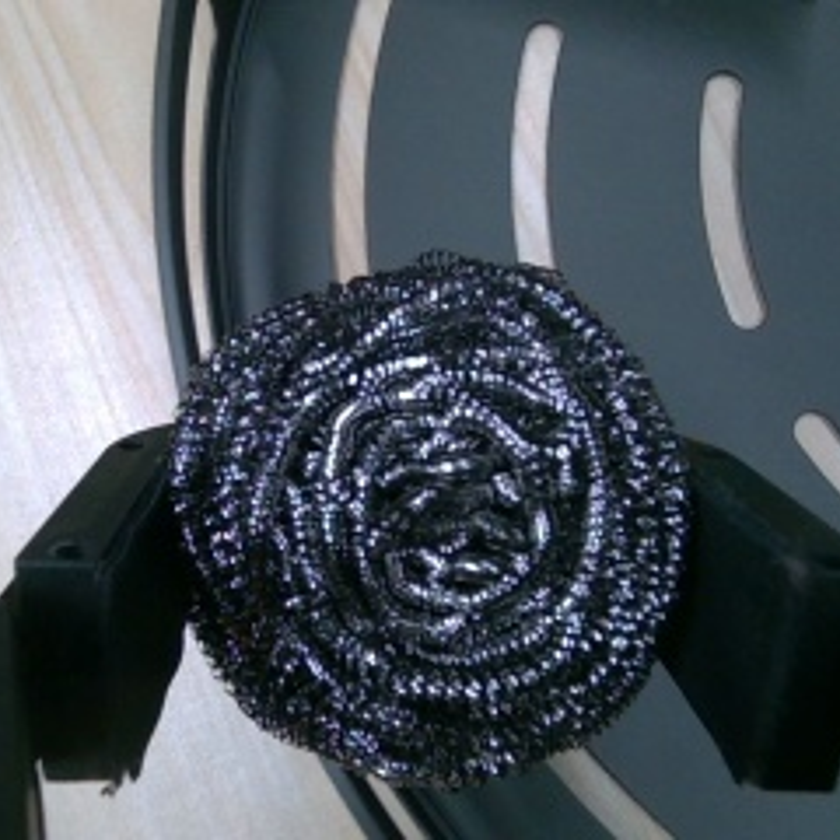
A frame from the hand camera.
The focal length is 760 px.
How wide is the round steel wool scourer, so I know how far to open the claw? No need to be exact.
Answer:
5 centimetres
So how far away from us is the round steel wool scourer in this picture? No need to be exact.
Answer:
6 centimetres
